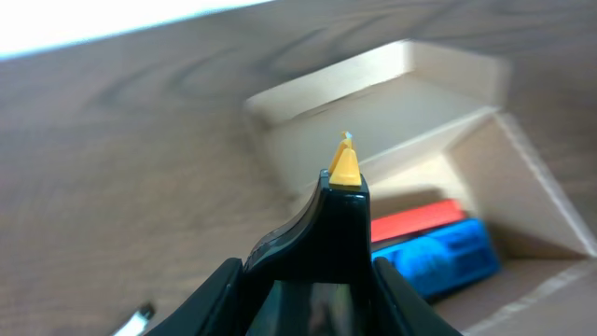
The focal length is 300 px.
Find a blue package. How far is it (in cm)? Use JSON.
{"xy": [449, 258], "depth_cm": 28.9}
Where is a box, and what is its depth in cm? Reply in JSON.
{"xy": [413, 94], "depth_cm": 37.1}
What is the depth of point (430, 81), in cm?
37.6
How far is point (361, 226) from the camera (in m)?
0.077
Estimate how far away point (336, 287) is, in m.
0.081
